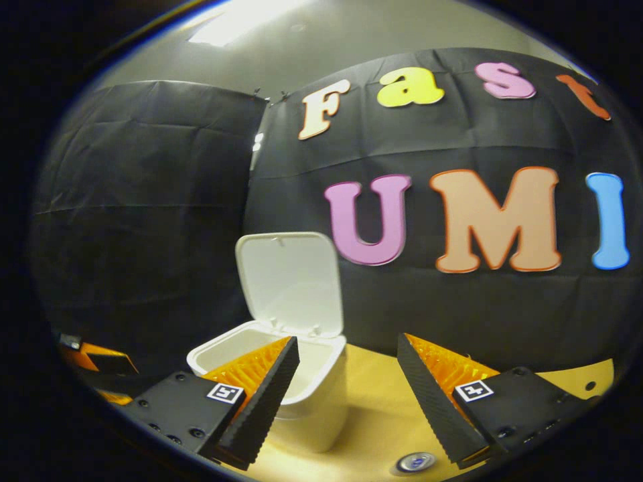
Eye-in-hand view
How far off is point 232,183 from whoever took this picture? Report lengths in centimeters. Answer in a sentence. Along the camera's viewing axis, point 232,183 is 90.5 centimeters out.
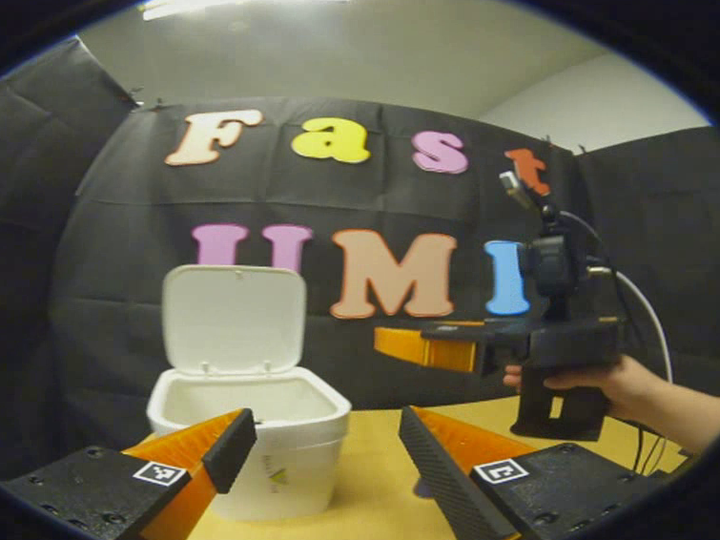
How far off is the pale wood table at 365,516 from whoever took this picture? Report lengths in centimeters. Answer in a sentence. Along the camera's viewing axis, the pale wood table at 365,516 is 32.7 centimeters out.
